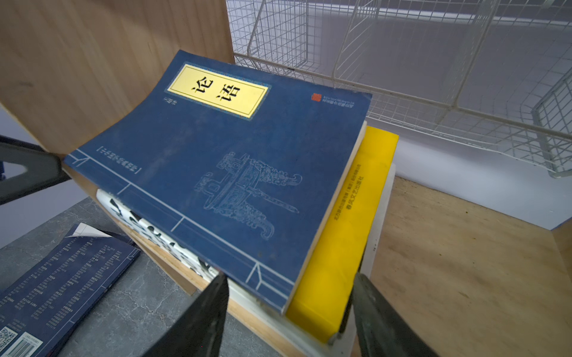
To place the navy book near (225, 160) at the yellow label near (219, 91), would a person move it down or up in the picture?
Up
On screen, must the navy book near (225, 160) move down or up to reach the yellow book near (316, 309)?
Down
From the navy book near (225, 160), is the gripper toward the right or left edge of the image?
Right
